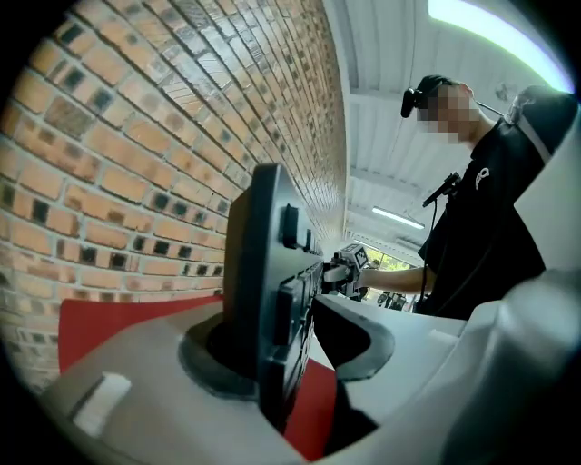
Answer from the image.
estimated depth of the spot at (389, 125): 126 cm
farther of the spot at (238, 113) and the spot at (393, 262): the spot at (393, 262)
depth of the spot at (406, 192): 200 cm
shallower of the spot at (310, 109) and the spot at (383, 123): the spot at (310, 109)
distance from camera to the spot at (410, 204): 241 cm
